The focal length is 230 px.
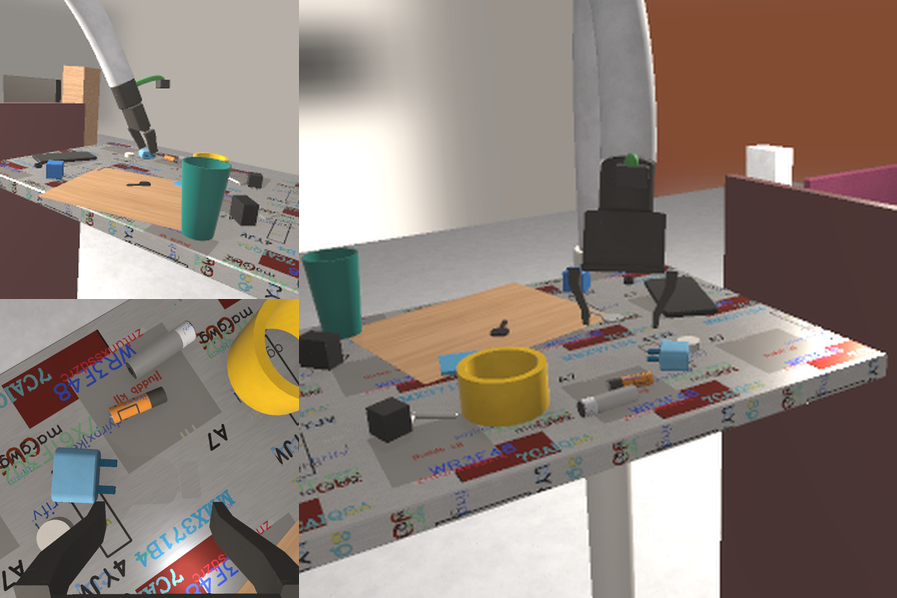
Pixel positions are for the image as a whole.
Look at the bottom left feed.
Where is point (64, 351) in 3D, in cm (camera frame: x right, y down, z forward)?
(-7.6, -8.7, 21.0)

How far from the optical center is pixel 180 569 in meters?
0.205

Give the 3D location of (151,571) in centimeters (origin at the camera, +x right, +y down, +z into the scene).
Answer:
(0.2, 10.7, 20.3)

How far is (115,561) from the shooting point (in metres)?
0.201

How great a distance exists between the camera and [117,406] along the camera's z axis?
0.197m

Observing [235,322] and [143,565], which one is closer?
[143,565]

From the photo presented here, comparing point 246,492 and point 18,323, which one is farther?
point 18,323

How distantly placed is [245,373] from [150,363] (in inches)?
3.07

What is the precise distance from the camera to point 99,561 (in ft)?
0.658

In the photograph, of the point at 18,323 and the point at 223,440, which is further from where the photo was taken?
the point at 18,323

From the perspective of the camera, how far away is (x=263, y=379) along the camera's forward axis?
0.177 m

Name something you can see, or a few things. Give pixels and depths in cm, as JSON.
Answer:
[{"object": "plug", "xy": [79, 475], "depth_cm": 18.0}, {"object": "cap", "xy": [52, 531], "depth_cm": 18.9}, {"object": "battery", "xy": [138, 404], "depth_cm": 19.7}]

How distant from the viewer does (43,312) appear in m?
1.138

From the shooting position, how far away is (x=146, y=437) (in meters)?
0.210

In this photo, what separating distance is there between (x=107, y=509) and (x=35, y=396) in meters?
0.117

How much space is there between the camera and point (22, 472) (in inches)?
7.90

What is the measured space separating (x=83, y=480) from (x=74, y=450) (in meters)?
0.025
